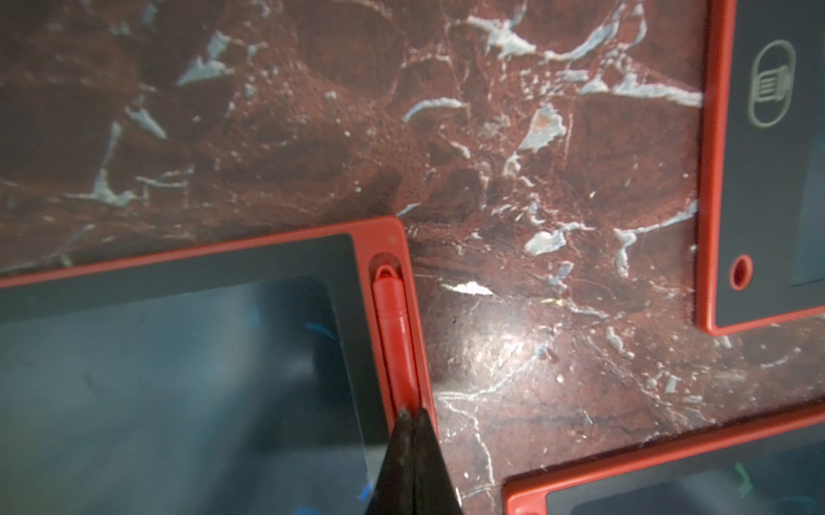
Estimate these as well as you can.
[INFO] the writing tablet at (178,254) position wrt fingertips: left: 0.066 m, up: 0.051 m, forward: 0.011 m
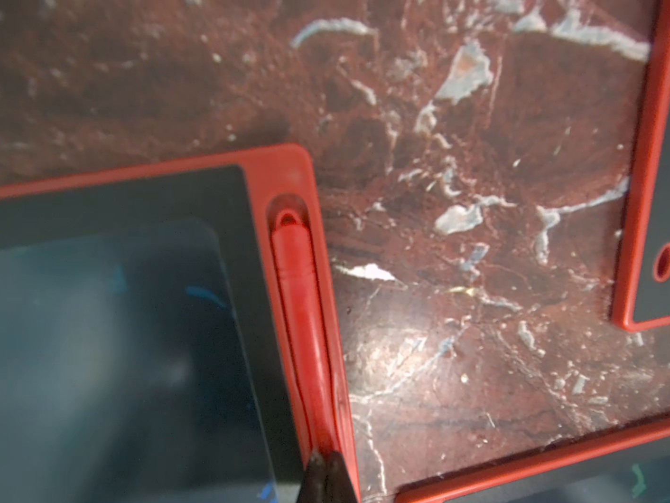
[INFO] the stylus position wrt fingertips: left: 0.007 m, up: 0.044 m, forward: 0.007 m
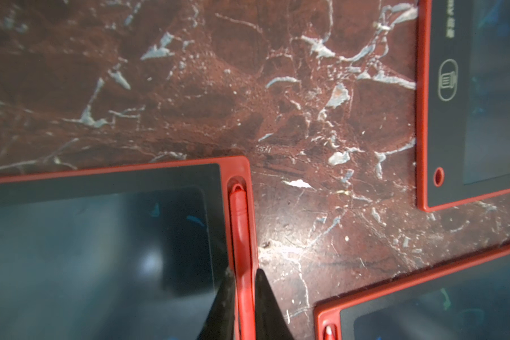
[INFO] the writing tablet at (61,250) position wrt fingertips: left: 0.086 m, up: 0.016 m, forward: 0.001 m
